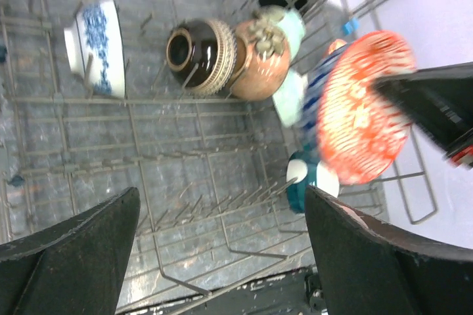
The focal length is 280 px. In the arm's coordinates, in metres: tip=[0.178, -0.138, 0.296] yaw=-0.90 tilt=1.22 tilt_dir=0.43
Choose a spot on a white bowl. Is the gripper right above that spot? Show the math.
White bowl: at (93, 35)
Spot straight below the gripper: (105, 220)
Gap right in the picture ≈ -0.056 m
Gap up in the picture ≈ 0.186 m
Picture right, in the arm's axes = (cos(yaw), sin(yaw)) = (cos(-0.90), sin(-0.90)) = (0.622, -0.783)
Picture up, in the arm's axes = (-sin(yaw), cos(yaw)) = (0.783, 0.622)
Move = gap right × picture right + gap up × picture up = -0.056 × (0.622, -0.783) + 0.186 × (0.783, 0.622) = (0.111, 0.160) m
Goal = tip + move = (0.178, -0.138) + (0.111, 0.160) = (0.289, 0.022) m
Distance to move = √(0.111² + 0.160²) = 0.195 m
Lined up (within 0.02 m)? 0.195 ≥ 0.02, so no
